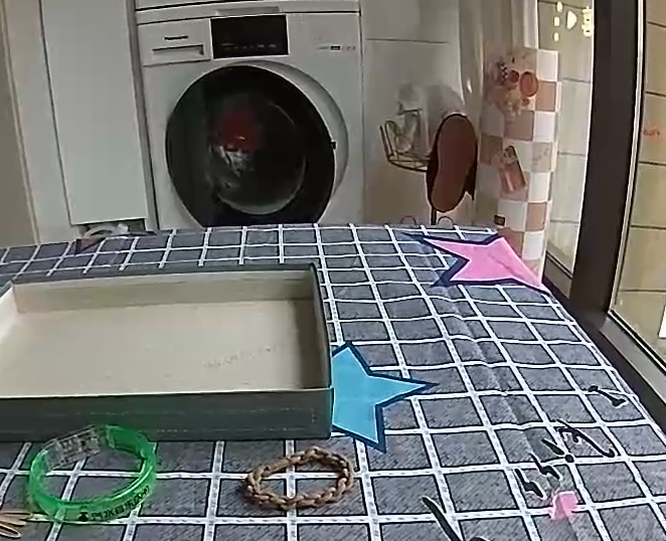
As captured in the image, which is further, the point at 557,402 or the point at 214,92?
the point at 214,92

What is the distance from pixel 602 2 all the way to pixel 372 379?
3.857ft

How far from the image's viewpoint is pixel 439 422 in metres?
0.390

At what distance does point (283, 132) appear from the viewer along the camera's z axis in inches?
59.68

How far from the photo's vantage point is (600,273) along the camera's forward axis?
1.400 metres

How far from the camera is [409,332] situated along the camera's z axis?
504 mm

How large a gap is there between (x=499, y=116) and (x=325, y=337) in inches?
38.08

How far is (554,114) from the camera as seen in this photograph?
1235mm

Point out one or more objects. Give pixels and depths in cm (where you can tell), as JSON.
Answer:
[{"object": "green bangle", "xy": [95, 477]}, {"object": "bare tray", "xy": [120, 407], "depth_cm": 35.1}]

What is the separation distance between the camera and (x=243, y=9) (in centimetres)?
152.7

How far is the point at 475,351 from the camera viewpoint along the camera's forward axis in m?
0.474

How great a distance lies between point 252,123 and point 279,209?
234 millimetres

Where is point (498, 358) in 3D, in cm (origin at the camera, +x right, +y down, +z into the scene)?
(12.9, 6.4, 46.5)

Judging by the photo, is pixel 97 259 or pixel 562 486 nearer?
pixel 562 486

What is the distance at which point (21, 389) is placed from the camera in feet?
1.349

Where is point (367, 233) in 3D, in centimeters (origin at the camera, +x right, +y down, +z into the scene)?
(4.1, -4.4, 73.3)

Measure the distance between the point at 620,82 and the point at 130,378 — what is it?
1.230 metres

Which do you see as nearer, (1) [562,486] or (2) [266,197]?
(1) [562,486]
